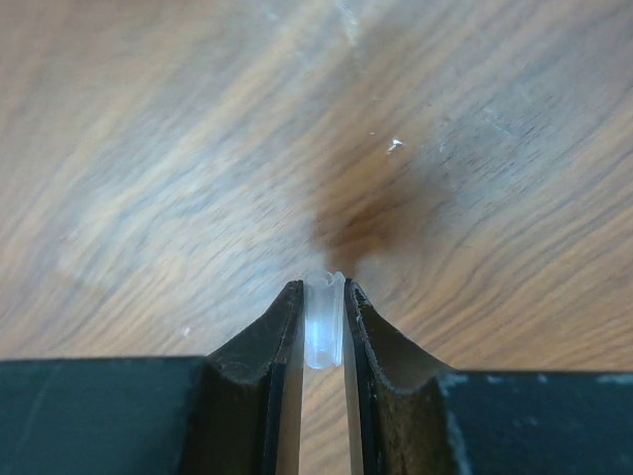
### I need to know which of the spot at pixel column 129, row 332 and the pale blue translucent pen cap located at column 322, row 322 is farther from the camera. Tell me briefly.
I'd go with the spot at pixel column 129, row 332.

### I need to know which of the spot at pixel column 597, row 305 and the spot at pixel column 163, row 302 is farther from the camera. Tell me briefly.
I'd go with the spot at pixel column 163, row 302.

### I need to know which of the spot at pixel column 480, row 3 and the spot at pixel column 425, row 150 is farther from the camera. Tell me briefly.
I'd go with the spot at pixel column 425, row 150.

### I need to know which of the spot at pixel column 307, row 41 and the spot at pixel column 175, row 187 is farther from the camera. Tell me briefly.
I'd go with the spot at pixel column 175, row 187.

